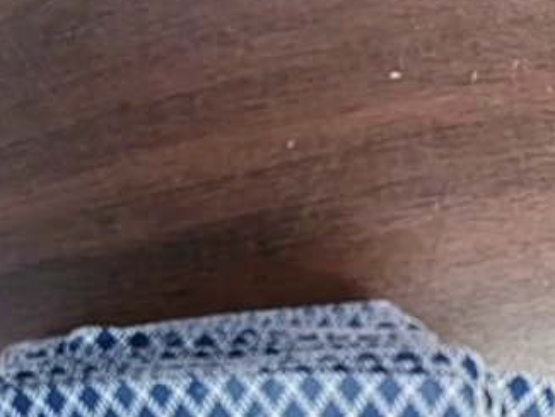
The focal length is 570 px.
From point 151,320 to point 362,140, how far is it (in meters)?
0.043

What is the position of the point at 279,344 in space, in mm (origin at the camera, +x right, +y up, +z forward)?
(0, -16, 65)

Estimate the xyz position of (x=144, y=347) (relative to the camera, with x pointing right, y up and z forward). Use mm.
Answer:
(-16, -17, 67)

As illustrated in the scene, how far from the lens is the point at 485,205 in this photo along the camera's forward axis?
0.292 ft

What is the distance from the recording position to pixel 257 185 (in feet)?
0.288

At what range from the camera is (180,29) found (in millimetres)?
89

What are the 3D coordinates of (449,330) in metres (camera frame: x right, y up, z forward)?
(0.028, -0.019, 0.088)

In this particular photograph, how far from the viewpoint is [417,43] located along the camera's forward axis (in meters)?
0.090

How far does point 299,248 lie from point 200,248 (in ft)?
0.050

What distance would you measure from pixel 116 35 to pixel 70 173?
0.078 ft

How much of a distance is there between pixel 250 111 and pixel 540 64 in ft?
0.165

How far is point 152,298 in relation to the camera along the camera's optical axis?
86 millimetres

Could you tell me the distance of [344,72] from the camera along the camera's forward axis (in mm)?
89

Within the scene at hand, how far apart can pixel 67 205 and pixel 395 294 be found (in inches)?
2.10

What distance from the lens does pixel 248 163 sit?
0.289 feet

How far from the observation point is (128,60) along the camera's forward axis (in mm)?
88

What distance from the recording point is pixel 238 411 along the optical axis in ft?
0.179

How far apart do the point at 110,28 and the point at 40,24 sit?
0.041 ft
